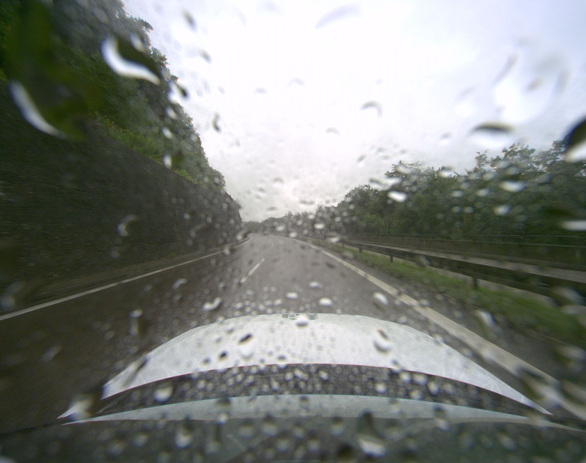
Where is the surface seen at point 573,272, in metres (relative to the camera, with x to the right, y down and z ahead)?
(9.84, 1.50, 7.81)

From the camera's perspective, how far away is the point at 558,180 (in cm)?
1422

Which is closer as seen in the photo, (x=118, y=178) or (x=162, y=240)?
(x=118, y=178)

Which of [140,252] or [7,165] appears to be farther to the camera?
[140,252]

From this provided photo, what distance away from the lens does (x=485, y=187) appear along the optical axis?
73.4ft

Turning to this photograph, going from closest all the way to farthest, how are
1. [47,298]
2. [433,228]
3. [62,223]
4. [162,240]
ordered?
[47,298]
[62,223]
[162,240]
[433,228]

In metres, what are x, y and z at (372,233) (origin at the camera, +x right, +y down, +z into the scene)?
(11.77, 0.48, 34.35)

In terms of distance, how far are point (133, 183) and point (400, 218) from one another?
102 ft

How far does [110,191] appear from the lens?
9670 mm

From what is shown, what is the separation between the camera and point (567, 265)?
861cm

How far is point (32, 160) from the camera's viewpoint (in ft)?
22.4

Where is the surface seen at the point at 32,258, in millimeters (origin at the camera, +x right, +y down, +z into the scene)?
(-7355, 772, 6092)

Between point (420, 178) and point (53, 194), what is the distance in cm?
4294

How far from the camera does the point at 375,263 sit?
29.2 ft

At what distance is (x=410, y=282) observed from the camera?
6.17 meters

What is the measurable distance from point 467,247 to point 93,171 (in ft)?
67.8

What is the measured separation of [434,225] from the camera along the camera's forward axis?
24.9 metres

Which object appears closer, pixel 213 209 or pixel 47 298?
pixel 47 298

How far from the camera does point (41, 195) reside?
22.3ft

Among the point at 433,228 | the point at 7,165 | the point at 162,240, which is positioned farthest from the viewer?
the point at 433,228

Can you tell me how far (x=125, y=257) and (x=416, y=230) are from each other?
107 ft

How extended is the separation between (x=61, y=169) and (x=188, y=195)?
10.7 metres

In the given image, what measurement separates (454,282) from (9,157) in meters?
12.5
